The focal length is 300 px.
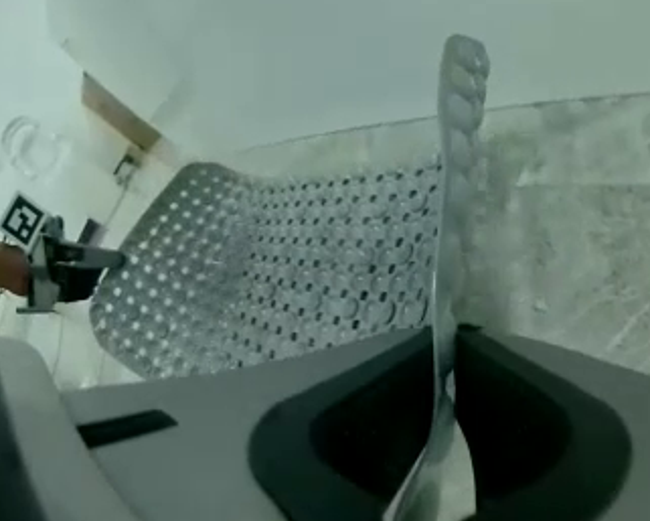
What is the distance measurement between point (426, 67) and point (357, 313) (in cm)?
27.5

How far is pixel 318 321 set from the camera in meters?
0.344

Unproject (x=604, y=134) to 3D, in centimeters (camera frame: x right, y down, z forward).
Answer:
(24.3, -10.3, 17.9)

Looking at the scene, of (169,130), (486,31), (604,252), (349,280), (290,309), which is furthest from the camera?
(169,130)

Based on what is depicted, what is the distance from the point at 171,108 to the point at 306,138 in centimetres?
40.8

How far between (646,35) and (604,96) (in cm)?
7.9

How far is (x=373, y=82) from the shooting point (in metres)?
0.346

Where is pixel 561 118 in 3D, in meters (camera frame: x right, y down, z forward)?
(0.226, -0.133, 0.215)

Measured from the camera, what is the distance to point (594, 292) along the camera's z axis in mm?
166

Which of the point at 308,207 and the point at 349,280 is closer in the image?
the point at 349,280

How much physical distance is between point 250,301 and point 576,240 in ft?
1.277

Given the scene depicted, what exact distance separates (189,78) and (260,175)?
23.2 centimetres

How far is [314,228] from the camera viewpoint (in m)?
0.403

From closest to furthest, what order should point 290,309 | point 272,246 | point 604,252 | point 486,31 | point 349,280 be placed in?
point 604,252, point 486,31, point 349,280, point 290,309, point 272,246

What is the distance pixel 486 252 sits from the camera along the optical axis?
0.780ft

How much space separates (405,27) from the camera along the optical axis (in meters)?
0.248

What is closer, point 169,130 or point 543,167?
point 543,167

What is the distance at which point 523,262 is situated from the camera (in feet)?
0.691

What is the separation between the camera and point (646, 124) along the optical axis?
0.485ft

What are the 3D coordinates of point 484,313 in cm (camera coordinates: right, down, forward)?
(12.1, 4.7, 22.5)

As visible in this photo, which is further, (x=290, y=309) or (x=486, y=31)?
(x=290, y=309)

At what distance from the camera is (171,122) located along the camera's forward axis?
81.3cm

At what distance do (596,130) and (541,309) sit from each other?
0.178 metres
